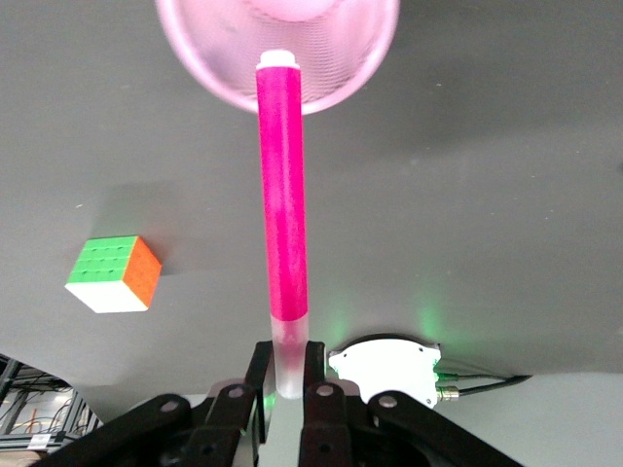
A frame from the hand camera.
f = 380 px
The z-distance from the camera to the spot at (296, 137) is 11.7 centimetres.
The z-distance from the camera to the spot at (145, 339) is 61.8 centimetres.
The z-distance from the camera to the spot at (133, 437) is 9.7 centimetres.
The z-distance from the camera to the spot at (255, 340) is 61.4 centimetres.
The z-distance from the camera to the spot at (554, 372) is 72.3 centimetres.
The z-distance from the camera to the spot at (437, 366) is 70.1 centimetres.
